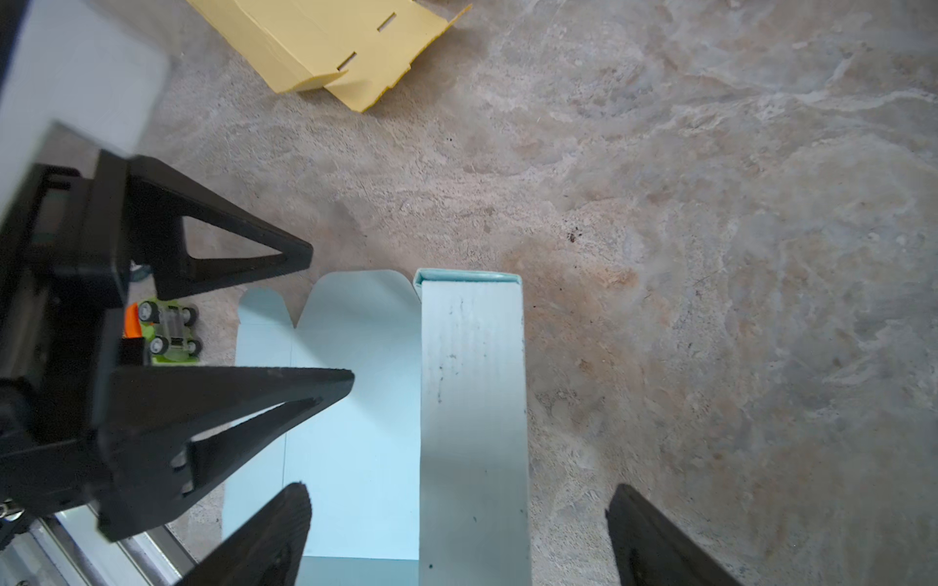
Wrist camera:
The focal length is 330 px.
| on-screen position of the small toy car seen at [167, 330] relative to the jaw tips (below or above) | above |
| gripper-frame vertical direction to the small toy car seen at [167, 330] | down |
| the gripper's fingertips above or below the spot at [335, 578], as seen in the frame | above |
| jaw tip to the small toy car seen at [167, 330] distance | 23.7 cm |
